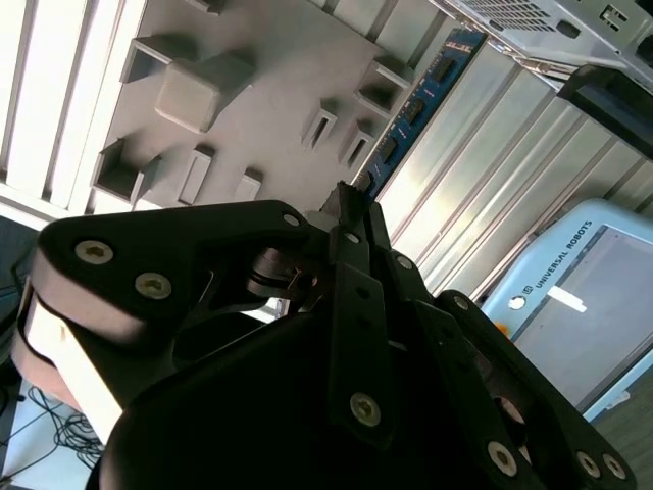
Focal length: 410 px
Q1. Depth check: which is nearer the camera, the spot at (561,166) or the spot at (498,362)?
1: the spot at (561,166)
2: the spot at (498,362)
A1. 2

Q2. What depth would a depth sensor at the camera report for the spot at (119,305)?
1: 6.8 cm
2: 10.6 cm
3: 4.3 cm
A2. 1

Q3. Of the two, the spot at (379,317) and the spot at (592,50), which is closest to the camera?
1: the spot at (379,317)
2: the spot at (592,50)
A3. 1

Q4. Let me know the depth of the spot at (342,123).
1: 34.5 cm
2: 52.3 cm
A4. 1

Q5. How far does the spot at (119,305) sit from the spot at (498,362)?
1: 14.4 cm
2: 9.3 cm
A5. 2

Q6. The spot at (561,166) to the spot at (379,317), how far?
1: 10.9 cm
2: 16.3 cm
3: 24.3 cm
4: 36.3 cm
A6. 4

Q7. What distance separates the spot at (588,164) from the camera?
1: 37.5 cm
2: 52.7 cm
3: 104.2 cm
4: 74.1 cm
A7. 1

